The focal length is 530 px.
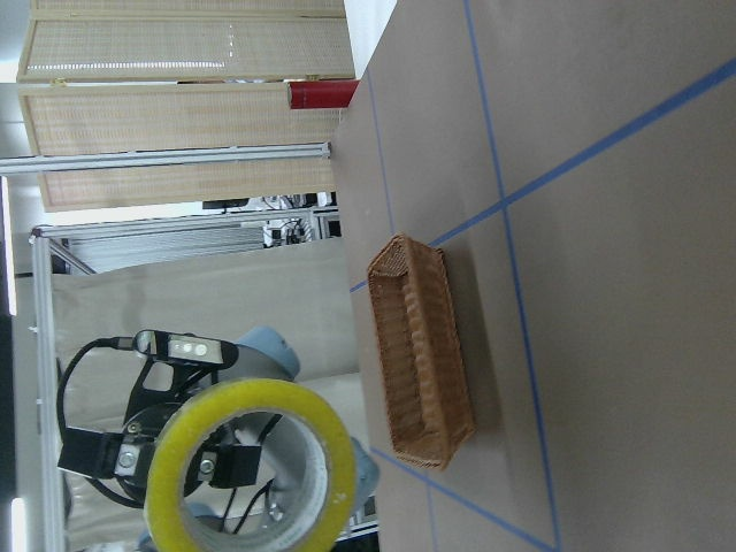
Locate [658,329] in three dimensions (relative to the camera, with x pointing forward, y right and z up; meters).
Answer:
(0.429, 0.235, -0.045)

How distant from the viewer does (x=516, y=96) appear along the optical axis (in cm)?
58.0

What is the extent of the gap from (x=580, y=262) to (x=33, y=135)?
1712 millimetres

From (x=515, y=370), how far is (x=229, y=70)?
1564 mm

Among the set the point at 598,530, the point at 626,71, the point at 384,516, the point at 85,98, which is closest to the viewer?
the point at 626,71

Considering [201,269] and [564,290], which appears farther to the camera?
[201,269]

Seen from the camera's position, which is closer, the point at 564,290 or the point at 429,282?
the point at 564,290

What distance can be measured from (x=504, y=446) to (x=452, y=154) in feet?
1.314

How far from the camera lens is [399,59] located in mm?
893

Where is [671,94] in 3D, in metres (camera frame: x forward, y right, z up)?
(0.392, 0.225, 0.133)

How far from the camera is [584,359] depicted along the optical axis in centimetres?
51.9

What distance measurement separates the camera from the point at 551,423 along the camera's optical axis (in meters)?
0.586

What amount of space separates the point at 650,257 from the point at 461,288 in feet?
1.144

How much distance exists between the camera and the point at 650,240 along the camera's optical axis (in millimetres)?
426

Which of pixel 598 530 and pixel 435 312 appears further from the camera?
pixel 435 312

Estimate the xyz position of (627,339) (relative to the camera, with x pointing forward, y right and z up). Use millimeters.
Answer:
(463, 226, -57)

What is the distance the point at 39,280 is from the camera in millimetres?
1695

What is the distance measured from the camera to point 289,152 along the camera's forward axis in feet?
4.545

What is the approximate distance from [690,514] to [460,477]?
1.469ft

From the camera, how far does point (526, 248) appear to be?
596 mm

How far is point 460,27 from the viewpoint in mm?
680

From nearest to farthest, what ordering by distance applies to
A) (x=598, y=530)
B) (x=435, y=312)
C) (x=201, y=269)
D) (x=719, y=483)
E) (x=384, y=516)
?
(x=719, y=483)
(x=598, y=530)
(x=435, y=312)
(x=384, y=516)
(x=201, y=269)

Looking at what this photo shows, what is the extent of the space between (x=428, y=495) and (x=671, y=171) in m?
0.753
